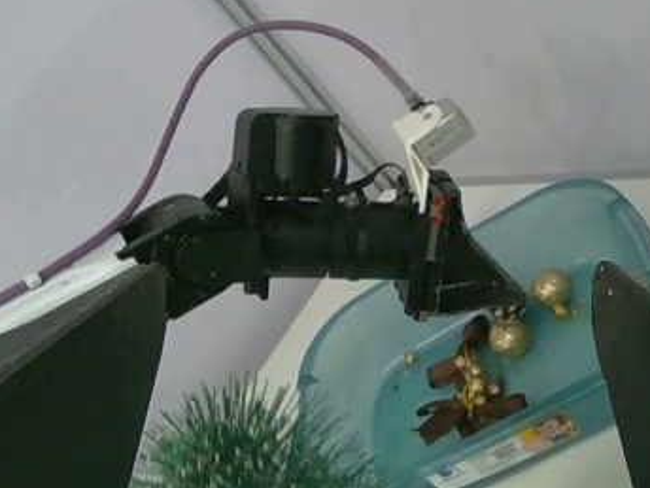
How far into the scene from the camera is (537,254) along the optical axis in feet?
2.405

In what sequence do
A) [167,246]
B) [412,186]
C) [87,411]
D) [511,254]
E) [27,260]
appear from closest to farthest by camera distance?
[87,411], [167,246], [412,186], [511,254], [27,260]

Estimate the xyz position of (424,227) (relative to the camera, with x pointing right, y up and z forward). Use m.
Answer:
(0.070, 0.012, 0.513)

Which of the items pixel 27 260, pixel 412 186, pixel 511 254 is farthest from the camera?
pixel 27 260

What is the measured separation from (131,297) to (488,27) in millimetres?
685

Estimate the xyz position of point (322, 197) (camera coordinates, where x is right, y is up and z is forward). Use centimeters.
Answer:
(-0.1, 3.3, 52.0)

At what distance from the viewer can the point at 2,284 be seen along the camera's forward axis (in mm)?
852

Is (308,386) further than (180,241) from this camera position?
Yes

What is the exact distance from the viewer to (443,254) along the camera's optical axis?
0.524 meters

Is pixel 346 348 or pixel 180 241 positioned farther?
pixel 346 348

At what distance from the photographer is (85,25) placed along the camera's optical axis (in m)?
0.878

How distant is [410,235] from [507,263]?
0.254 m

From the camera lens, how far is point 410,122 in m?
0.496

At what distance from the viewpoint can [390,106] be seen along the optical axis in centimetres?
96.5

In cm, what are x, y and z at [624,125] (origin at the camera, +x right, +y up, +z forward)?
(31.2, 12.3, 74.0)

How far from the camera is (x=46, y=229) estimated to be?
0.872 meters

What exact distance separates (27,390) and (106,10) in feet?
2.873

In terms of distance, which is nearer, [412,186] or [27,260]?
[412,186]

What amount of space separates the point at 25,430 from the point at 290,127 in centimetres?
40.9

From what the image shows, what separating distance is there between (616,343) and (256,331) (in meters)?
0.900

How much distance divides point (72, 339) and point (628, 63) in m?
0.674

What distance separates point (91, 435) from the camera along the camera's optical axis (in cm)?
11.6

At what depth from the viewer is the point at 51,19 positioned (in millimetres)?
857
